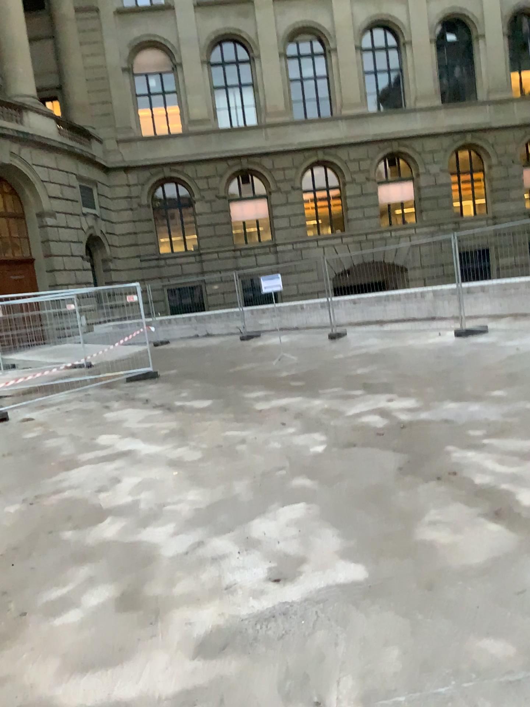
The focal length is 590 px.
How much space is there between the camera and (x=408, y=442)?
195 inches

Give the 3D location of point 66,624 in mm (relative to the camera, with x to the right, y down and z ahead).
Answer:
(-927, 1306, 2750)

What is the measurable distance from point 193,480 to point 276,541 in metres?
1.54

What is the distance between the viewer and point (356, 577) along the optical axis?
2.83 meters

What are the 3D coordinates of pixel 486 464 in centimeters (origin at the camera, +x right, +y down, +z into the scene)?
(158, 84, 416)

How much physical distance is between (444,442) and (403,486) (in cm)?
97

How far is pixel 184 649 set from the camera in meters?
2.43

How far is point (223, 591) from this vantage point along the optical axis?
2.86m

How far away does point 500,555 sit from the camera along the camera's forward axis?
286 centimetres

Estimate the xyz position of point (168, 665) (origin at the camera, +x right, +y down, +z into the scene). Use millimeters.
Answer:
(-379, 1272, 2330)

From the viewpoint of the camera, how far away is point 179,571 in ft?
10.3

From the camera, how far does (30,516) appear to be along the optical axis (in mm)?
4383

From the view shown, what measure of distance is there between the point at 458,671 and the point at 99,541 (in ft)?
7.87

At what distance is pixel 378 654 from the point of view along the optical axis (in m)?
2.22

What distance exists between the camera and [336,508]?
3764 mm
